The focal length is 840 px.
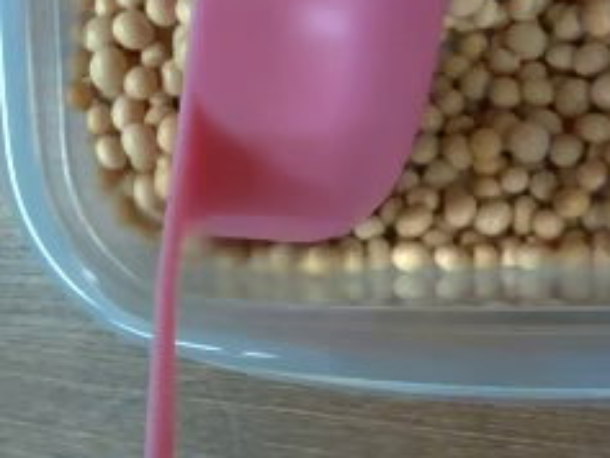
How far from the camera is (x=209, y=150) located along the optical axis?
0.118 meters

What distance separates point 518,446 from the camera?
195 millimetres

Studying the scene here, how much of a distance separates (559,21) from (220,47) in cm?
7.0

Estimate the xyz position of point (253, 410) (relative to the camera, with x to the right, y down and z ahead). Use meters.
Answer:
(-0.014, 0.046, 0.213)

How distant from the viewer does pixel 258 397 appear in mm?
212

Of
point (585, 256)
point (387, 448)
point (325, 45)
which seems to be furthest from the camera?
point (387, 448)

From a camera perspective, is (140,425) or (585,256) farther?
(140,425)

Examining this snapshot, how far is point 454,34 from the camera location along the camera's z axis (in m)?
0.160

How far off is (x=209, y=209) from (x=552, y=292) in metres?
0.059

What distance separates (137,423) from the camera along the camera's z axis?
0.222 metres

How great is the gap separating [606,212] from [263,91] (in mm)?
69

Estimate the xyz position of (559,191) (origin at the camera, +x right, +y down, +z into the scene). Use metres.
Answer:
(0.043, -0.007, 0.155)

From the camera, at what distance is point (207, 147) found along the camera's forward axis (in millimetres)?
118

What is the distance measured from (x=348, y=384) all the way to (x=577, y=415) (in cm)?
7.8

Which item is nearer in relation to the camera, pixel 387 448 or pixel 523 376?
pixel 523 376

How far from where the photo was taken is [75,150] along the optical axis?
14.9cm

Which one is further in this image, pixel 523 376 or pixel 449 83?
pixel 449 83

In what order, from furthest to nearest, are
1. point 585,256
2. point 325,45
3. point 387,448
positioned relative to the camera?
point 387,448, point 585,256, point 325,45

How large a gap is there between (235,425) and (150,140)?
9.3 centimetres

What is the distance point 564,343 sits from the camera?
125 mm

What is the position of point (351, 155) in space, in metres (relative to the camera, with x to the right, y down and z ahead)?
(0.006, -0.011, 0.125)

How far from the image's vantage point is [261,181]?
0.123 m
